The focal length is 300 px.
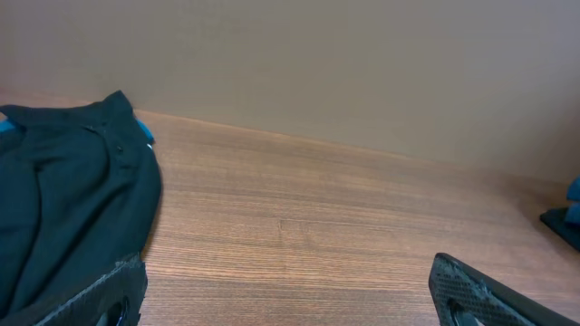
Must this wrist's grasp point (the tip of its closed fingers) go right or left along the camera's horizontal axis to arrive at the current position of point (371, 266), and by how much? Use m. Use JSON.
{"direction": "right", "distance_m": 0.099}

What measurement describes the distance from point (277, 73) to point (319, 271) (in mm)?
381

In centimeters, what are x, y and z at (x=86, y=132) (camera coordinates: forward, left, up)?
(39.3, 27.5, 4.2)

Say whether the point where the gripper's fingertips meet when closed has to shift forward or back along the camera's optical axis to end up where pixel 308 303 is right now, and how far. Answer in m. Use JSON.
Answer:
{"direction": "forward", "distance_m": 0.195}

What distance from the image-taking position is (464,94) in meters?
0.630

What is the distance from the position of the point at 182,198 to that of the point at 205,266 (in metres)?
0.113

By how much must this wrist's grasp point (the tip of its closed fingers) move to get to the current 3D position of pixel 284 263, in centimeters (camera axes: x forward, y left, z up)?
(23.3, 0.6, -7.8)

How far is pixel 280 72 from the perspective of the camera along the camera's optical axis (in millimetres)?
565

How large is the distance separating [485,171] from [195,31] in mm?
750

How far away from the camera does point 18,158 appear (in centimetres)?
33.1

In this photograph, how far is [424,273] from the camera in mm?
368

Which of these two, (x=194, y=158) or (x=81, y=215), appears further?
(x=194, y=158)

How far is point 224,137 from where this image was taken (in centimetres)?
56.0

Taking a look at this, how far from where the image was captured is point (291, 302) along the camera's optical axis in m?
0.287

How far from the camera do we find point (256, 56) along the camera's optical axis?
544 mm

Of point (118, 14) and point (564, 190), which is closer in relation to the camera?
point (118, 14)

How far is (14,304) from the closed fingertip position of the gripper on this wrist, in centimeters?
24.3

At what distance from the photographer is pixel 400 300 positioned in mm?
322

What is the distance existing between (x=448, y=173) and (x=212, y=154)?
527mm

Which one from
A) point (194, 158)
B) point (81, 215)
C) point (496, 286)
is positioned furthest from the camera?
point (194, 158)

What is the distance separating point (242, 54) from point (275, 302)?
429 mm

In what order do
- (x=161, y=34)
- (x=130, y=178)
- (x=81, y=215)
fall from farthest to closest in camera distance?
(x=161, y=34), (x=130, y=178), (x=81, y=215)

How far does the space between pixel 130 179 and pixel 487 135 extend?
0.752 meters

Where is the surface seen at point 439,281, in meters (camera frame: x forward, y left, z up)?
(0.090, -0.046, -0.036)

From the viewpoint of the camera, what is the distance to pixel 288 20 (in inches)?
20.25

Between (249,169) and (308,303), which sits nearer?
(308,303)

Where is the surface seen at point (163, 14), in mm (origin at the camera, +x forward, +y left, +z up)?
(490, 213, 252)
